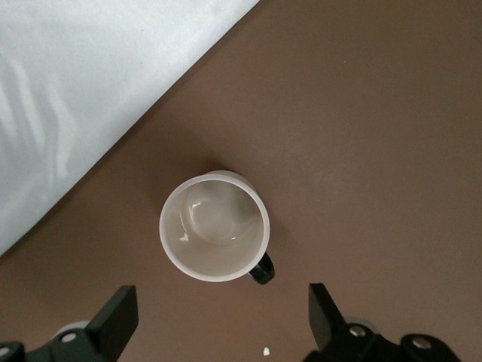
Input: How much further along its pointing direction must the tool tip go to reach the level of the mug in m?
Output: 0.170 meters.
